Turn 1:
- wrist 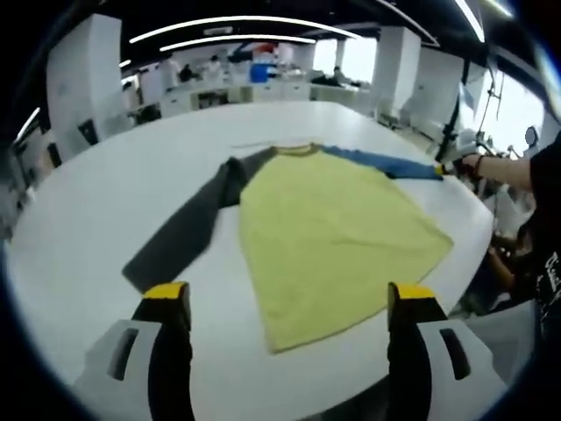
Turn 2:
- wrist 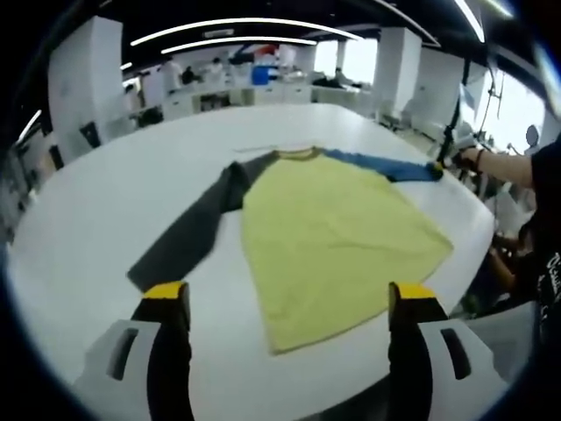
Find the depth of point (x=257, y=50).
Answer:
4.363 meters, roughly.
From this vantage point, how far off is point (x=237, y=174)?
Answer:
0.395 meters or so.
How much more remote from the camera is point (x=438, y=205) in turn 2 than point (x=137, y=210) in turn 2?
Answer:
By about 0.053 meters.
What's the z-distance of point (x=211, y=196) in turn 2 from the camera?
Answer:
It's roughly 0.330 meters from the lens.
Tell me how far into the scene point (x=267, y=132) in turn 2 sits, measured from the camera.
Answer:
0.610 meters, roughly.
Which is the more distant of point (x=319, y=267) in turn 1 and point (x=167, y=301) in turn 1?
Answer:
Probably point (x=319, y=267) in turn 1.
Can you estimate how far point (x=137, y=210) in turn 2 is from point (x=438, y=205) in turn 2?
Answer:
Around 0.711 meters, point to point.
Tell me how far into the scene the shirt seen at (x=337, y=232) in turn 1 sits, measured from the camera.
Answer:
Estimated at 0.278 meters.
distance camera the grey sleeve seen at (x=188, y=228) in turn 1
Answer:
0.266 meters or so.
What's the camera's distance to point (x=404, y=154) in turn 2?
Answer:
About 0.566 meters.
